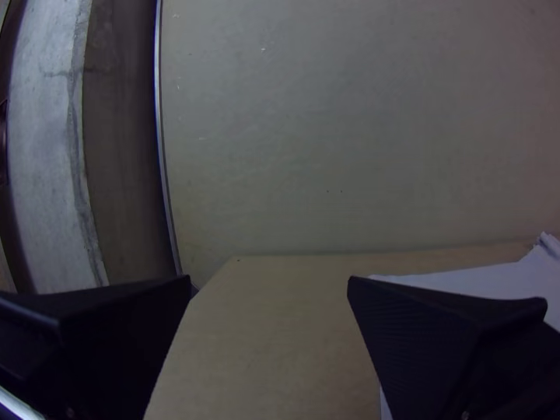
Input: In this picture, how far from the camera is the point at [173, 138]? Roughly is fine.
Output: About 58 cm from the camera.
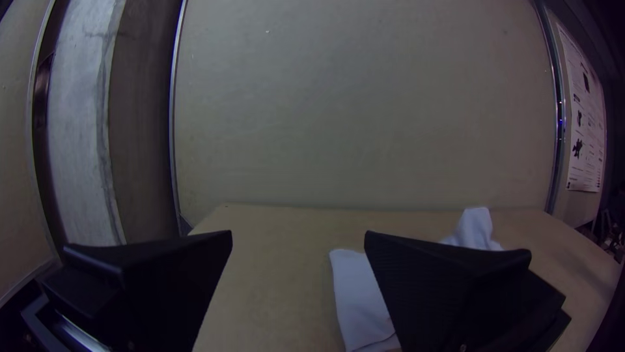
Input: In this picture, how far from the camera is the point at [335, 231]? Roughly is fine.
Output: About 41 cm from the camera.
